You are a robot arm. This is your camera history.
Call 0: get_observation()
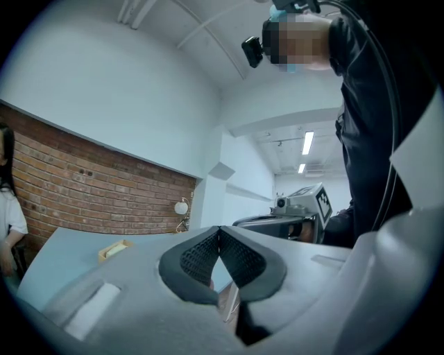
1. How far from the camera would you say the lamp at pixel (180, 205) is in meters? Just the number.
1.01
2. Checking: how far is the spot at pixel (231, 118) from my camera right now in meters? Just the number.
1.41
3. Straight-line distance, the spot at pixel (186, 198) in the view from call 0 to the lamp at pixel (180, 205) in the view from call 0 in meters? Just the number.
0.24
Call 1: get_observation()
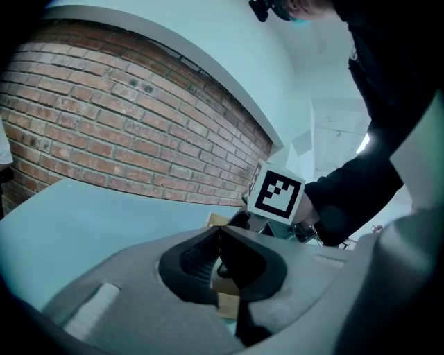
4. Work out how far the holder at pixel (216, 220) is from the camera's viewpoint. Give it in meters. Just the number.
0.31
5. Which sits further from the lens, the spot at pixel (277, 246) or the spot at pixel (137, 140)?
spot at pixel (137, 140)
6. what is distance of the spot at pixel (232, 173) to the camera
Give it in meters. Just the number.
0.74
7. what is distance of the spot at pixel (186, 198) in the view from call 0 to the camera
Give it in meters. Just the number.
1.24
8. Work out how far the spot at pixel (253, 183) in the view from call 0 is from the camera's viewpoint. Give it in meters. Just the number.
2.79
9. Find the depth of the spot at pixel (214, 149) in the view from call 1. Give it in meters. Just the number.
0.60
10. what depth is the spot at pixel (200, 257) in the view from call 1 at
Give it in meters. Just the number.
0.07
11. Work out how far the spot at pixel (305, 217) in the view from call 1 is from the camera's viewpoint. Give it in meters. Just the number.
0.14
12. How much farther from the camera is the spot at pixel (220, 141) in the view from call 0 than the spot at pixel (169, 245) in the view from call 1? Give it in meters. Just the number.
1.20
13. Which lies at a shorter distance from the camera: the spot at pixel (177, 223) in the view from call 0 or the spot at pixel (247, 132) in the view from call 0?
spot at pixel (177, 223) in the view from call 0
